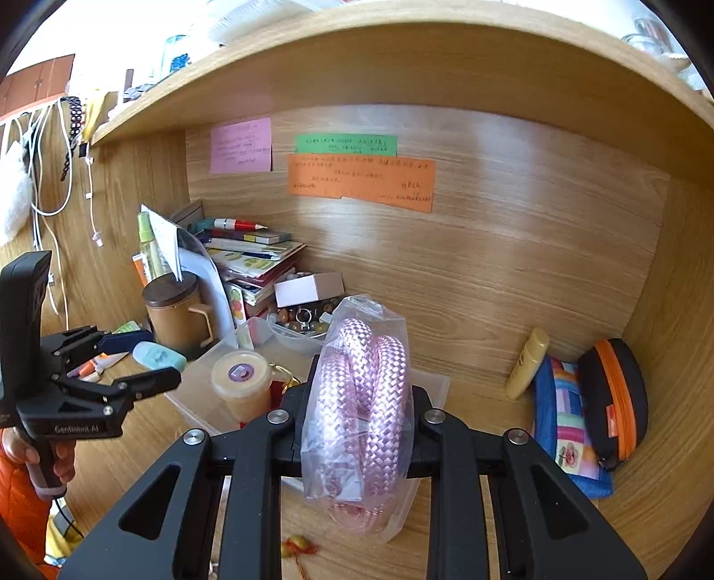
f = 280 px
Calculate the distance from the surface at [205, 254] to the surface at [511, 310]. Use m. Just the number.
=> 0.398
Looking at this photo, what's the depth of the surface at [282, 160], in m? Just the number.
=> 0.361
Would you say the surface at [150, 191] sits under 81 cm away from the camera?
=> yes
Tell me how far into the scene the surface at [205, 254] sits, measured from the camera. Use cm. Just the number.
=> 30.8
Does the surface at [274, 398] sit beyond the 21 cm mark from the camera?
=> yes
